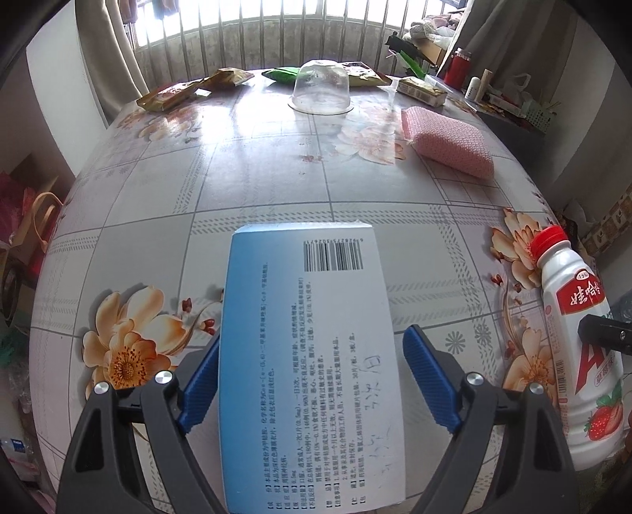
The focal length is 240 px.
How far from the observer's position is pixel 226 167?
185 millimetres

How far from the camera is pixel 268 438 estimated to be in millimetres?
66

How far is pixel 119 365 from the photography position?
0.101 m

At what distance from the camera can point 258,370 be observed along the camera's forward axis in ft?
0.261

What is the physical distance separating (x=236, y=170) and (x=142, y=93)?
46.21 inches

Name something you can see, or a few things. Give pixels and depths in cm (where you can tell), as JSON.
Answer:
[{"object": "bottle", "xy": [573, 348]}, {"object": "upturned clear plastic tub", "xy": [321, 89]}, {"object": "flowered tablecloth", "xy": [277, 190], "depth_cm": 17.3}, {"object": "blue-and-white medicine box", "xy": [308, 356], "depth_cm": 8.3}, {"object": "small carton", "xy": [421, 91], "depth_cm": 28.2}]

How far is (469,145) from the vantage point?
0.609 feet

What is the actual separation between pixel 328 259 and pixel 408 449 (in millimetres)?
106

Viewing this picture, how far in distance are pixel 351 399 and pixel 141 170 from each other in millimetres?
264

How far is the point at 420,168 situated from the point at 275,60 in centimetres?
189.1

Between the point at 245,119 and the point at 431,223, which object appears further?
the point at 245,119

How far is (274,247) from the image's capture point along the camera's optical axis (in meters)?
0.106

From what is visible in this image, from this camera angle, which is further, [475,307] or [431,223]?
[431,223]

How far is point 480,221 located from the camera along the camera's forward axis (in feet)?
0.566

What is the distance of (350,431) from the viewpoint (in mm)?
69

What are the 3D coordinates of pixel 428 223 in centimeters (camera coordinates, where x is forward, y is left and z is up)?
(16.6, -8.4, 3.1)

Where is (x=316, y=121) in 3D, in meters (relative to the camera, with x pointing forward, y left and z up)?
(0.231, -0.001, 0.156)

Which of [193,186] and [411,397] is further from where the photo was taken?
[193,186]
